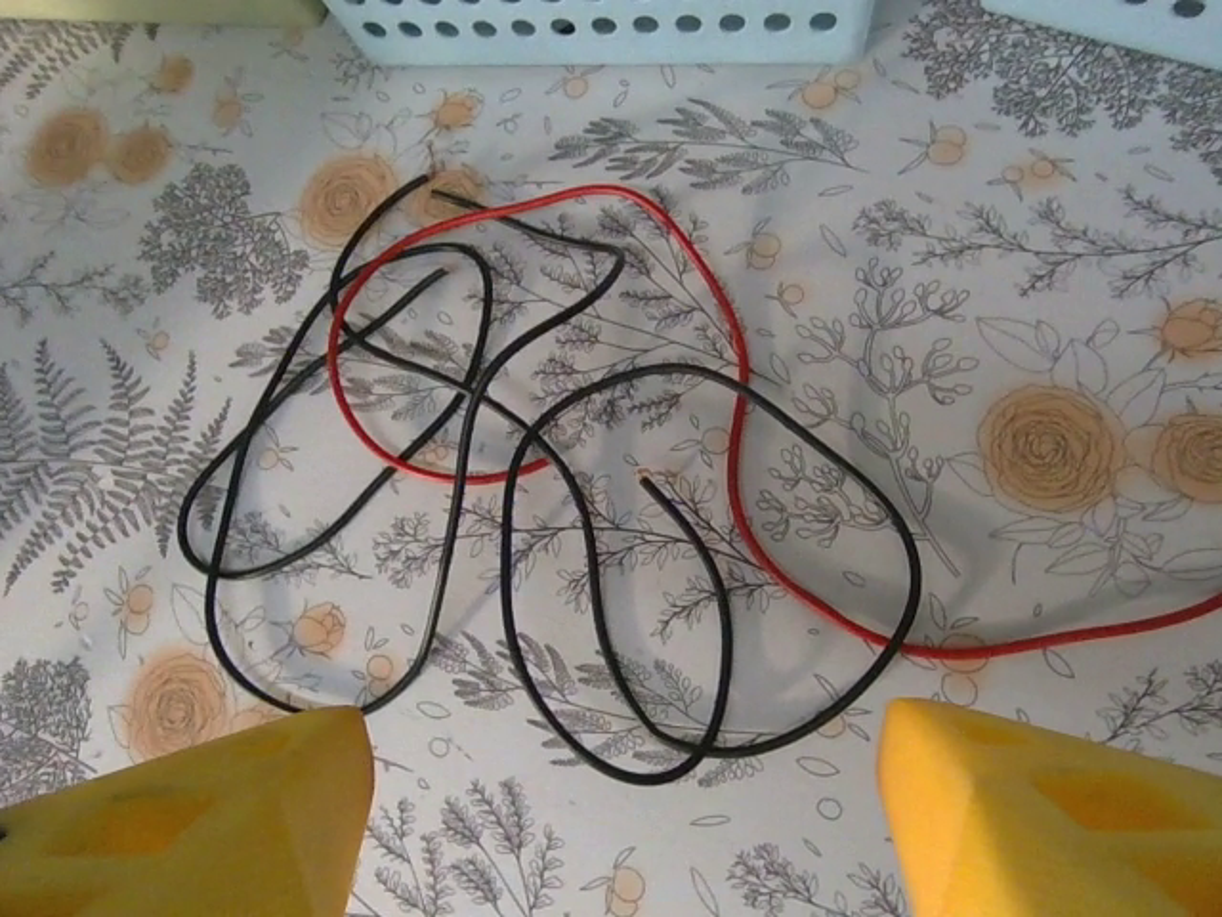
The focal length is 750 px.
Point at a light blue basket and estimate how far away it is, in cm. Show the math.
Position in the image: (392, 29)
Endpoints: (348, 32), (867, 32)
Apparent size = 867 - 348 = 519 px
Real size ≈ 18.8 cm
Depth = focal length * real size / apparent size = 750 * 18.8 / 519 = 27.2 cm
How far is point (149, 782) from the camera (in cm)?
7.2
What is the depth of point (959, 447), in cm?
22.2
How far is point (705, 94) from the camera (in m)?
0.27
